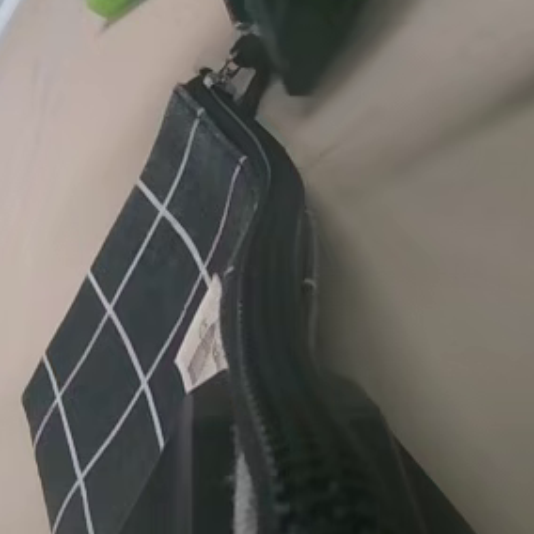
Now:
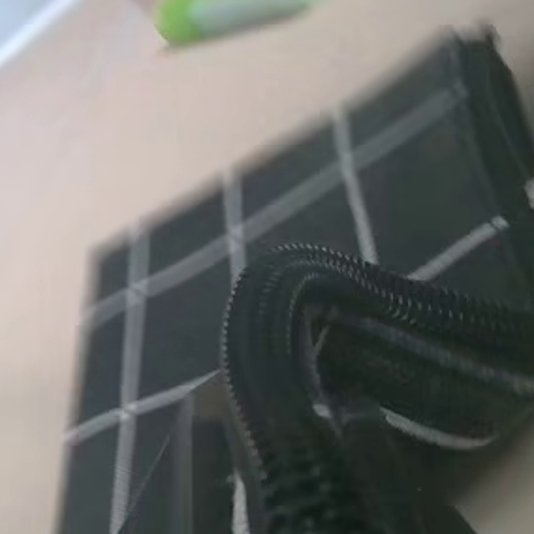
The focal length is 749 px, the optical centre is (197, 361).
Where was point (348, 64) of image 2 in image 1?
out of view
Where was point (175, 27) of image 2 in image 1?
out of view
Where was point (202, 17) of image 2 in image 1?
out of view
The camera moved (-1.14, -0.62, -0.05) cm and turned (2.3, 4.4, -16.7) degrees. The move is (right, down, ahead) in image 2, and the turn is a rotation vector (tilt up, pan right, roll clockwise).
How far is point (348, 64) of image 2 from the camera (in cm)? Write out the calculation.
Same point in image 1: out of view, so can't triangulate
Estimated depth ≈ 22.8 cm
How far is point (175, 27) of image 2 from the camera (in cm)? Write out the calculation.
Same point in image 1: out of view, so can't triangulate
Estimated depth ≈ 35.7 cm
